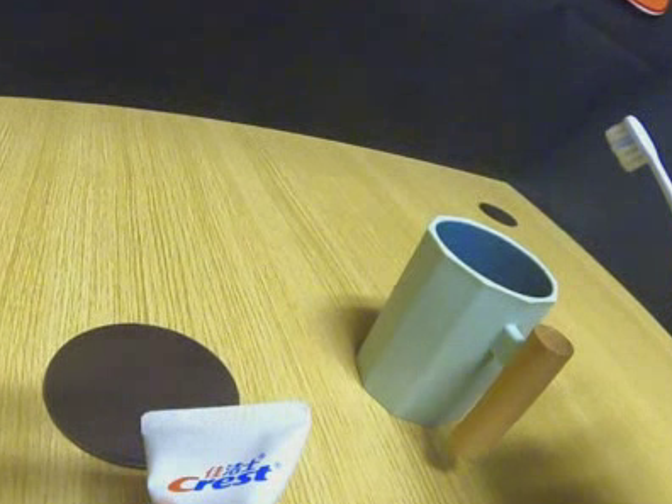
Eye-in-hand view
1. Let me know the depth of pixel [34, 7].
Around 540 mm
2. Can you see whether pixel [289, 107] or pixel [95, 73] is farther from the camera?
Pixel [289, 107]
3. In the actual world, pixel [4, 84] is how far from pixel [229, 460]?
Around 695 mm
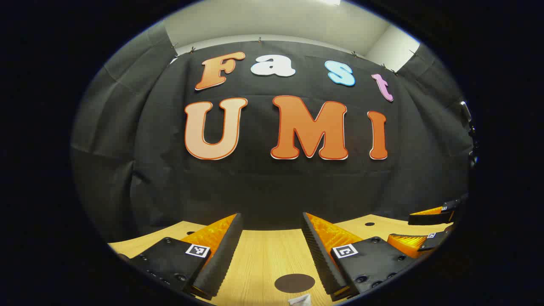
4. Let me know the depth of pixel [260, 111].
Around 606 mm
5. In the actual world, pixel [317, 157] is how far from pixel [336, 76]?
Around 589 mm
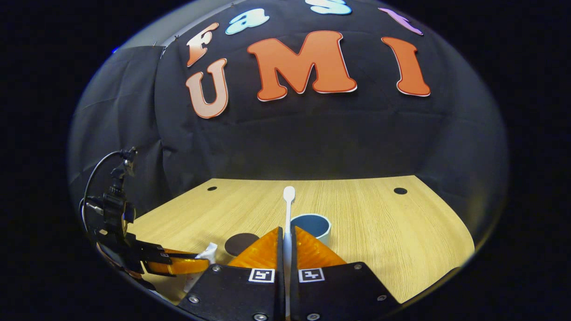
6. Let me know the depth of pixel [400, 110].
Around 381 mm
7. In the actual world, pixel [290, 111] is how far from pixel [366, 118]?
Around 280 mm
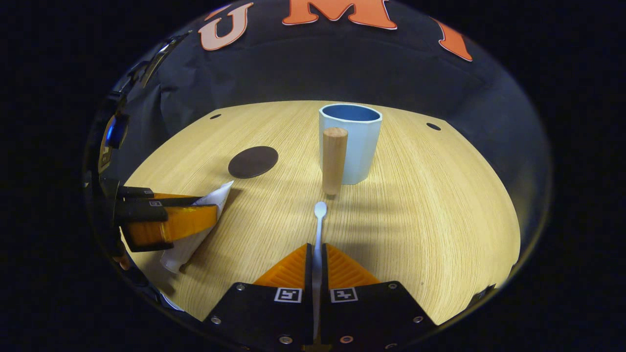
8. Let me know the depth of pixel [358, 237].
Around 155 mm
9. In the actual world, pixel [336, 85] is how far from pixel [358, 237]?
Around 554 mm
